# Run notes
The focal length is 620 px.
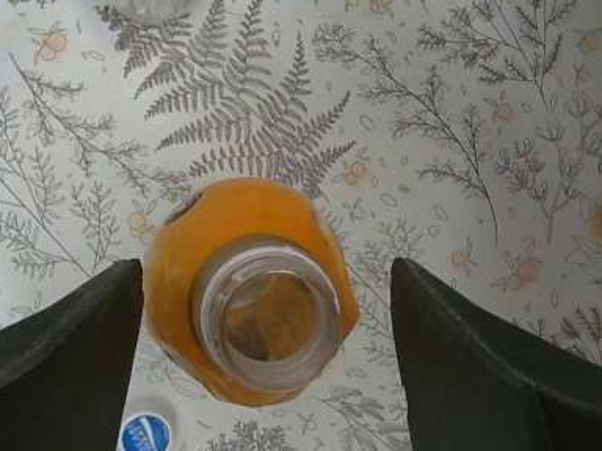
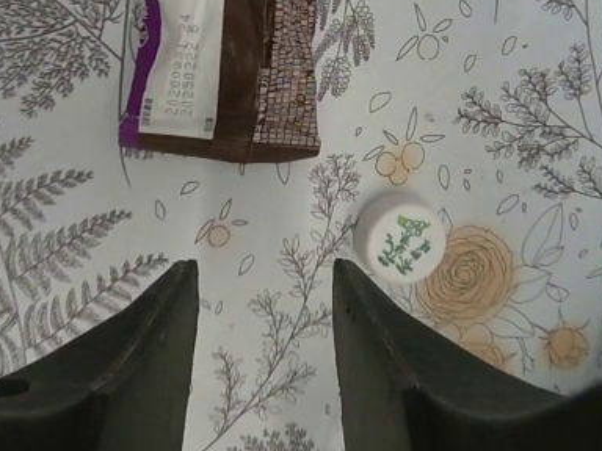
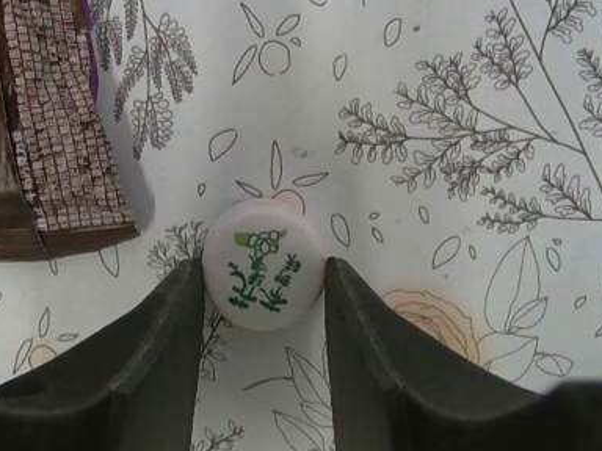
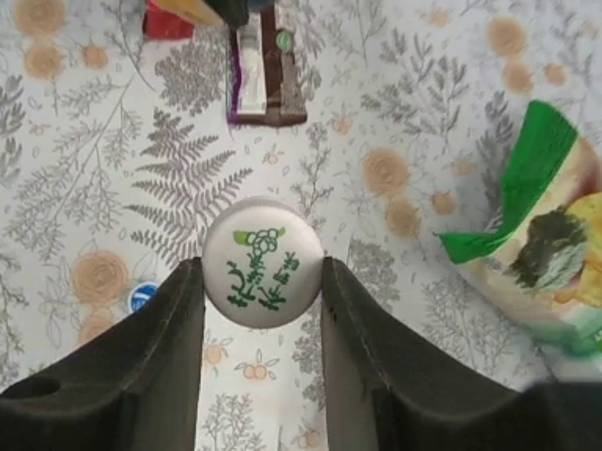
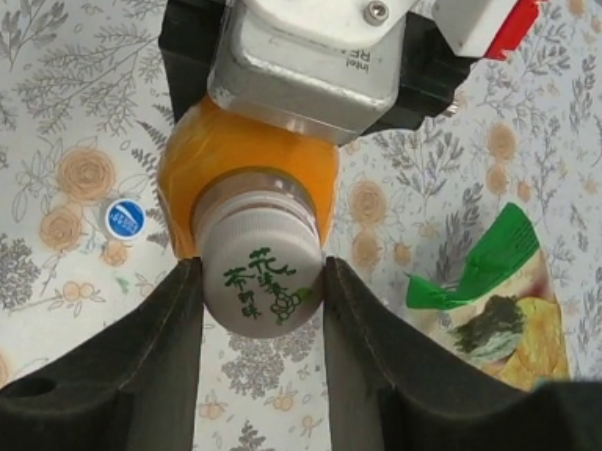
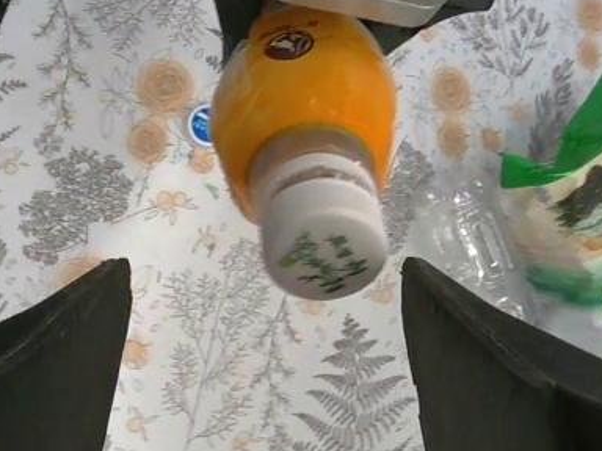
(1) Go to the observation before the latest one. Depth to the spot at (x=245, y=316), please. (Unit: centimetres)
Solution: 14.8 centimeters, roughly.
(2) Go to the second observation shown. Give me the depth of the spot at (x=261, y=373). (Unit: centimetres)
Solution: The depth is 22.5 centimeters.
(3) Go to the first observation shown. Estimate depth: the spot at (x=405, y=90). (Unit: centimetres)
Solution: The camera is 35.0 centimeters from the spot at (x=405, y=90).
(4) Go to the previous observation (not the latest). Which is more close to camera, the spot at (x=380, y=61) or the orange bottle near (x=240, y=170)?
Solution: the spot at (x=380, y=61)
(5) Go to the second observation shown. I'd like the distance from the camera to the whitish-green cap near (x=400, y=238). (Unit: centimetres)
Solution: About 21.0 centimeters from the camera.
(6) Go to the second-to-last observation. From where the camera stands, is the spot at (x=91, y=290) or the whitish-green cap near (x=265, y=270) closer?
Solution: The whitish-green cap near (x=265, y=270) is nearer the lens.
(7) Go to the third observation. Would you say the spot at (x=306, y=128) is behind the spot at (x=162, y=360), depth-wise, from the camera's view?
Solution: yes
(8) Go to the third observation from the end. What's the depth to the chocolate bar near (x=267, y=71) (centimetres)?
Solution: The camera is 48.2 centimeters from the chocolate bar near (x=267, y=71).
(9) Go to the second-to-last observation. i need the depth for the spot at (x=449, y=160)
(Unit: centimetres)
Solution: I'd say 58.9 centimeters.
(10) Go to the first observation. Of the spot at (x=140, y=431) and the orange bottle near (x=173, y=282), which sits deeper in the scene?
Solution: The spot at (x=140, y=431), by depth.
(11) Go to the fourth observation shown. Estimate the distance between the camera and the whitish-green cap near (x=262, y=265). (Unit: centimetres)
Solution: I'd say 14.5 centimeters.
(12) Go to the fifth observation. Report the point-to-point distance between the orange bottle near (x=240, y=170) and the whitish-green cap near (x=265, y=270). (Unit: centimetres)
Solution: About 3.4 centimeters.
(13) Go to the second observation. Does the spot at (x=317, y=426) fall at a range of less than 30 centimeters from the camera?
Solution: yes
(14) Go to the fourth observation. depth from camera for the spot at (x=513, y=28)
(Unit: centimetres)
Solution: The camera is 56.5 centimeters from the spot at (x=513, y=28).
